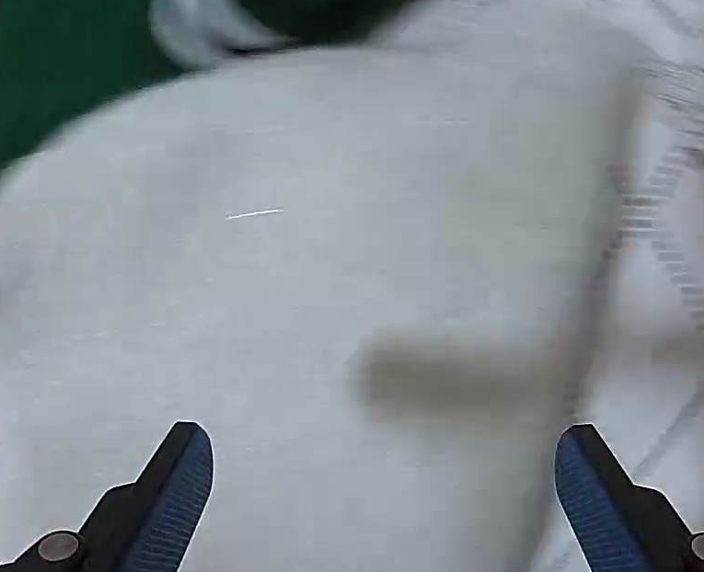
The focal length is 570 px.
The image puts the surface at (241, 443) at a depth of 0.223 metres.
The image puts the surface at (440, 297) at a depth of 0.187 metres.
The depth of the surface at (473, 438) is 0.180 metres.
The distance from the camera to the surface at (600, 197) is 0.162 metres.
Between the surface at (405, 490) and the surface at (503, 419), the distance is 0.044 metres.
The depth of the surface at (405, 490) is 0.189 metres.
The z-distance from the camera to the surface at (503, 419) is 0.175 metres.
In this image, the depth of the surface at (441, 114) is roughly 0.188 metres.
